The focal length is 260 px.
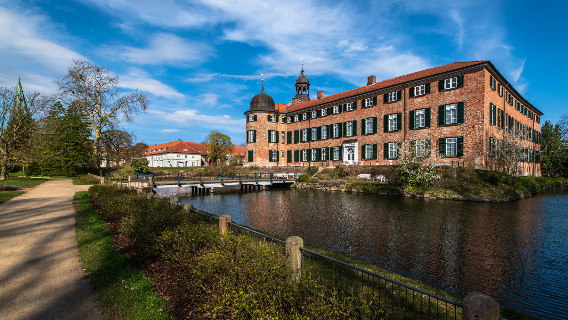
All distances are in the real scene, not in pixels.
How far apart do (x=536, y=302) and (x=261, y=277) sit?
5.81 metres

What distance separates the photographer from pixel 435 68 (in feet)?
91.9

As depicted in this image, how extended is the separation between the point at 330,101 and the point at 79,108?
101 ft

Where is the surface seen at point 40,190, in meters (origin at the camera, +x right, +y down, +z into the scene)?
(-16.12, 2.07, 17.74)

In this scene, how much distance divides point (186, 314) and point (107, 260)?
308 centimetres

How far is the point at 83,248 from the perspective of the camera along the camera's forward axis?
246 inches

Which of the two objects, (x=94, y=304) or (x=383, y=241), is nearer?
(x=94, y=304)

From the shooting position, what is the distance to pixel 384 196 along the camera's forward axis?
72.4 feet

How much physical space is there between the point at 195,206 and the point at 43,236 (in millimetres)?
10463

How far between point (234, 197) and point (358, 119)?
19.1 metres

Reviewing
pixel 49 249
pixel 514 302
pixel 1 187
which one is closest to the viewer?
pixel 514 302

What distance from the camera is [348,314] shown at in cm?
256

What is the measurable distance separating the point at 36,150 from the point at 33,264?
25444mm

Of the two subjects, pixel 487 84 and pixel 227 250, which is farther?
pixel 487 84

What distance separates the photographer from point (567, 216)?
488 inches

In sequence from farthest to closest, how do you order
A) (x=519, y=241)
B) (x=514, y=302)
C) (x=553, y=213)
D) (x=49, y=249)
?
1. (x=553, y=213)
2. (x=519, y=241)
3. (x=49, y=249)
4. (x=514, y=302)

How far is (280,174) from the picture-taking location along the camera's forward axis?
3590 centimetres

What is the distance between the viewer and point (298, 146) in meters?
41.4

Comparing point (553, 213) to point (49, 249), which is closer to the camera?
point (49, 249)

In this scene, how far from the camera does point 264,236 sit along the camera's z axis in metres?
4.48

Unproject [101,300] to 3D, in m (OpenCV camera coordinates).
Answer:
(-2.74, 2.12, 3.97)

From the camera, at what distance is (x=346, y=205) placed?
57.5ft

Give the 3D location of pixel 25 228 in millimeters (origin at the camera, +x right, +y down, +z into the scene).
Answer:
(-7774, 2070, 8061)
